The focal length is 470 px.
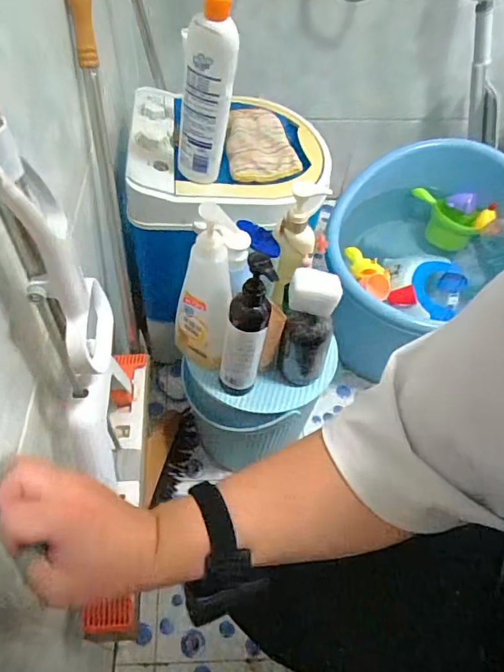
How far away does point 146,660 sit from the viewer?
770mm

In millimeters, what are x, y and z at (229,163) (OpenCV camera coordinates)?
(-39, -287, 774)

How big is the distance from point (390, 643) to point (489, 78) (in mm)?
1300

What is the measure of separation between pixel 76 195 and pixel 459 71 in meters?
1.129

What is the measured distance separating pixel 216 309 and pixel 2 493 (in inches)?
14.91

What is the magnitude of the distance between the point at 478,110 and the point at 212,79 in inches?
37.90

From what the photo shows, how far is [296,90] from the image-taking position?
1.259 m

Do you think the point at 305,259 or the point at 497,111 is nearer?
the point at 305,259

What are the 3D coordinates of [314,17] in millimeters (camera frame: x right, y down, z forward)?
(150, -787, 1159)

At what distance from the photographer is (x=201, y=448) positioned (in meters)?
0.989

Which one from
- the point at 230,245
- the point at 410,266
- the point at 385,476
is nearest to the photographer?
the point at 385,476

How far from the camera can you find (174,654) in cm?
77.8

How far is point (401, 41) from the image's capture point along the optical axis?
1.180 meters

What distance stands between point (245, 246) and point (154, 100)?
0.406 meters

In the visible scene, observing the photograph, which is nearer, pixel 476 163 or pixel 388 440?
pixel 388 440

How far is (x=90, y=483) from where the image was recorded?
0.358 meters

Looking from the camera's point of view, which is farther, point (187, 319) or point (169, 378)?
point (169, 378)

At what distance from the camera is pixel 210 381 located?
2.488 feet

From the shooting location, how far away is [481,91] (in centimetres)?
122.4

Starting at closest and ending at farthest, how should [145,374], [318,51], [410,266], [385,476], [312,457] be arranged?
[385,476] → [312,457] → [145,374] → [410,266] → [318,51]

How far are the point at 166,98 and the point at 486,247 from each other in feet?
2.442

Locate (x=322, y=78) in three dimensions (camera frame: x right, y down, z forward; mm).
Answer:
(181, -671, 1227)

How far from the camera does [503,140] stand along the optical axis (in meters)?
1.422
